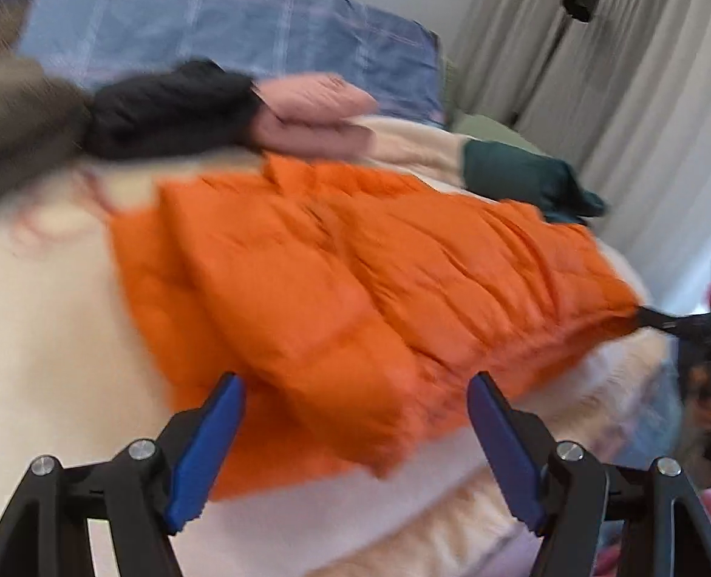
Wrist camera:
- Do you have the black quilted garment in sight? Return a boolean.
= true
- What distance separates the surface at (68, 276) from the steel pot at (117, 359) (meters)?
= steel pot not found
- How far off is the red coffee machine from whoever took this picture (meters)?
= not found
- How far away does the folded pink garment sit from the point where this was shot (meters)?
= 0.490
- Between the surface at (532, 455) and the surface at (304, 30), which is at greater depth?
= surface at (304, 30)
